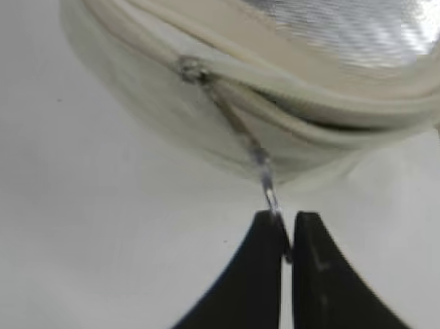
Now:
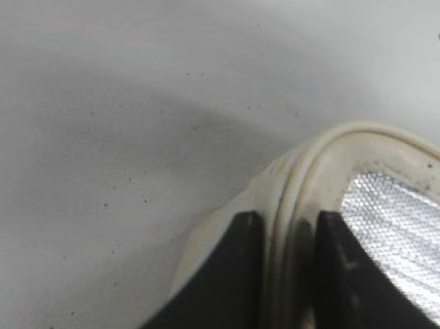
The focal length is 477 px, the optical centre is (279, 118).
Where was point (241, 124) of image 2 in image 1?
out of view
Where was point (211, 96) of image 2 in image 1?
out of view
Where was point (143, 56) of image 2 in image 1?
out of view
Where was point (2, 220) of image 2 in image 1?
out of view
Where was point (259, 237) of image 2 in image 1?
on the gripper
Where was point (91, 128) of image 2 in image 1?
out of view
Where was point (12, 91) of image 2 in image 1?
out of view
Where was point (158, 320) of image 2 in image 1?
on the gripper
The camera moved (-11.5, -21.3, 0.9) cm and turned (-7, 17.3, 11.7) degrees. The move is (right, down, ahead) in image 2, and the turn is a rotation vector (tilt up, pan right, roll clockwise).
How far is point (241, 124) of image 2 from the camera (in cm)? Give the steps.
Same point in image 1: out of view, so can't triangulate
Depth by eye ≈ 24.4 cm
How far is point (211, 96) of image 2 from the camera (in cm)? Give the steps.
Same point in image 1: out of view, so can't triangulate
Depth by eye ≈ 24.2 cm
